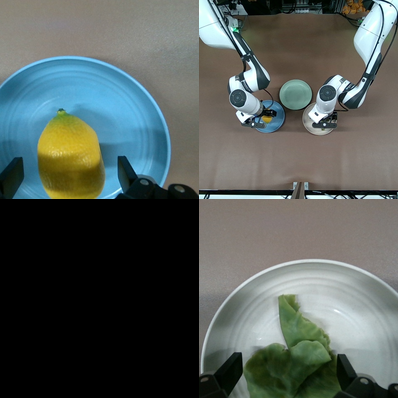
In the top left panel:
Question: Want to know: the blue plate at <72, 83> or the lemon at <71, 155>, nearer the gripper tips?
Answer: the lemon

